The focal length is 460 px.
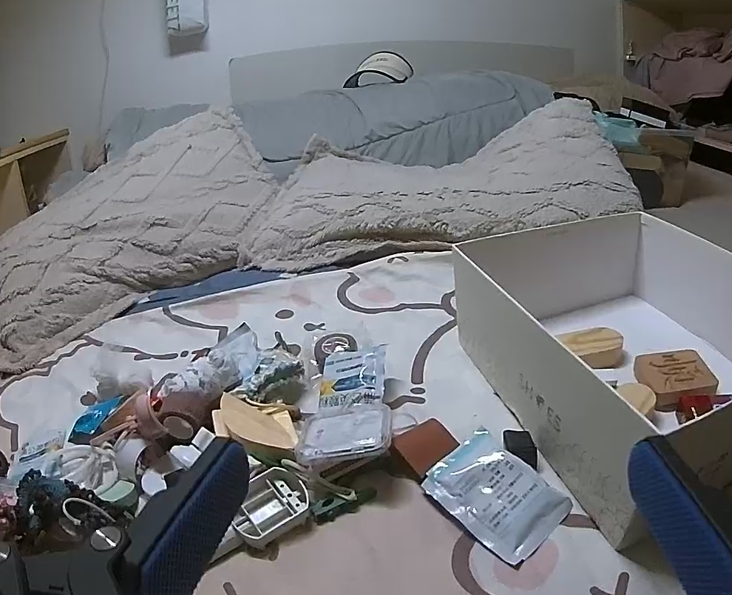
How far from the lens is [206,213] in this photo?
2.648ft

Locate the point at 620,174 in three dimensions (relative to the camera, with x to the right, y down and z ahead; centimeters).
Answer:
(40.5, -20.6, 63.4)

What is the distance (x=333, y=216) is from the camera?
731 mm

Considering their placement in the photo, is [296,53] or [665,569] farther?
[296,53]

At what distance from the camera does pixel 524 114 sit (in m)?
1.03

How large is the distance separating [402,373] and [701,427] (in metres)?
0.30

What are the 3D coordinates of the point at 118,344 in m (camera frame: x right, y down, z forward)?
(-0.352, 0.061, 0.573)

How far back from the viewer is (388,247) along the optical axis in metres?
0.67

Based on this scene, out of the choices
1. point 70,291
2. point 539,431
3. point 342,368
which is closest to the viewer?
point 539,431

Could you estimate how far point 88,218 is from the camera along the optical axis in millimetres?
711

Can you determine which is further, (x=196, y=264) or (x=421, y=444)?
(x=196, y=264)

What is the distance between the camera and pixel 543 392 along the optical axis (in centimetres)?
30.7

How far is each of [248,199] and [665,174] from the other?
0.90 metres

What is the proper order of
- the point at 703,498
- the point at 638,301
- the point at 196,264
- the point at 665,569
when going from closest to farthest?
the point at 703,498, the point at 665,569, the point at 638,301, the point at 196,264

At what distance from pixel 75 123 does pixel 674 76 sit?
193.4 centimetres

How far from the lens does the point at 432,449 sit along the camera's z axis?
0.34m

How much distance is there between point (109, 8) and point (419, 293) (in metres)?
1.30

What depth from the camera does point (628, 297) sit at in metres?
0.52

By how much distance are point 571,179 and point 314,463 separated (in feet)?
1.89

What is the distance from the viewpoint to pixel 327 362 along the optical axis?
1.473 ft

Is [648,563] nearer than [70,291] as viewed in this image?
Yes

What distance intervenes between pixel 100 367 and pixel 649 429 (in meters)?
0.53

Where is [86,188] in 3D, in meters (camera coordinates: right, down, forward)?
(-0.578, -0.221, 0.783)
